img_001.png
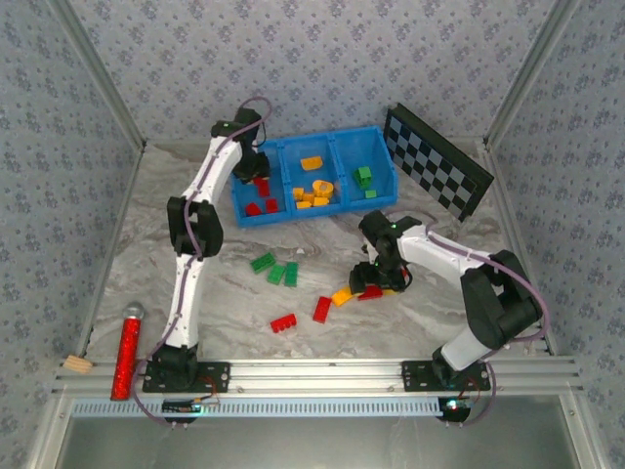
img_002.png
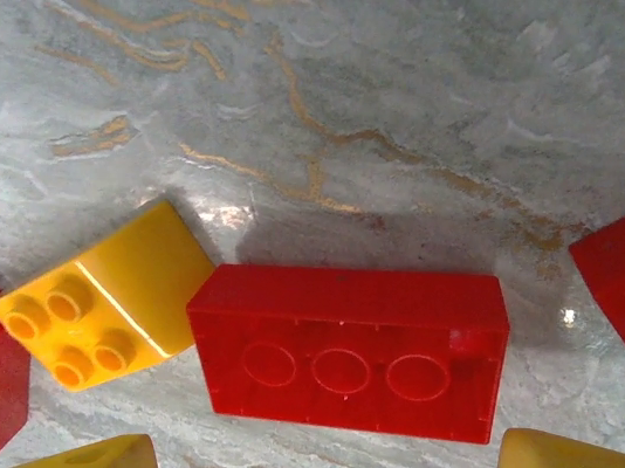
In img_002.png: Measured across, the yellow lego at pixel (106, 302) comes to 32 mm.
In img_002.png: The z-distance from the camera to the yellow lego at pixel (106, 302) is 104 mm.
